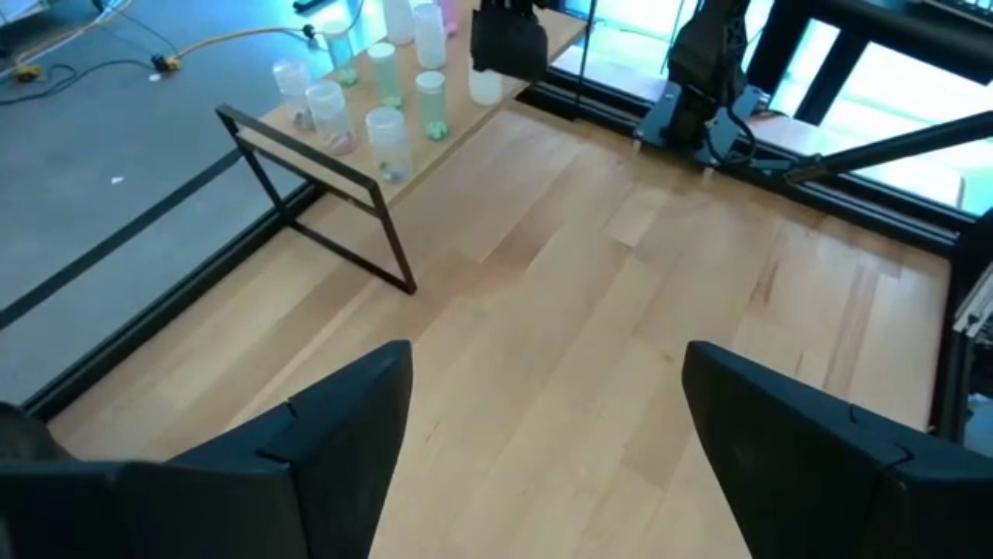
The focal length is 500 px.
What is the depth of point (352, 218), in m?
0.640
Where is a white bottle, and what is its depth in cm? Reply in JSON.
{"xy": [394, 30], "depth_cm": 59.4}
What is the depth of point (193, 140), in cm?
210.1
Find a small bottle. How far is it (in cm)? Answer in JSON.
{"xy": [429, 79], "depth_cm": 45.9}
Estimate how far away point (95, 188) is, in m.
1.933
